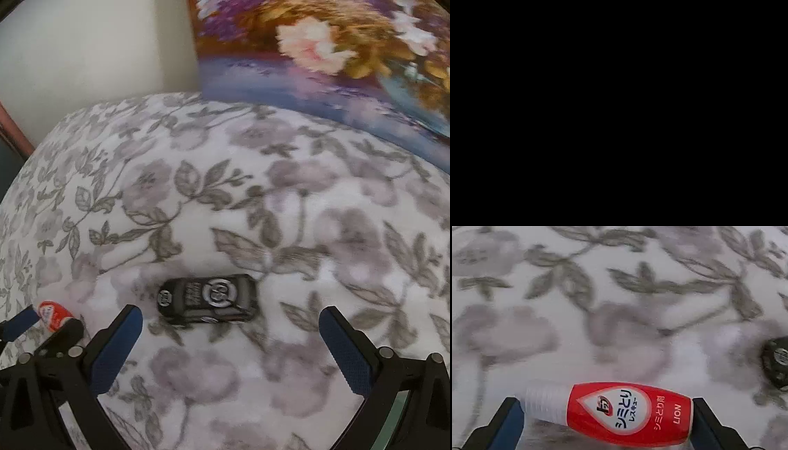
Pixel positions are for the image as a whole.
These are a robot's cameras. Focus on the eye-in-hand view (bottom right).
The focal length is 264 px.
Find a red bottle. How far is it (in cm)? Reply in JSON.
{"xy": [616, 418], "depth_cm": 10.1}
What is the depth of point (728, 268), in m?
0.188
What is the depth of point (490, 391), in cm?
13.8
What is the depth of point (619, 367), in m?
0.149
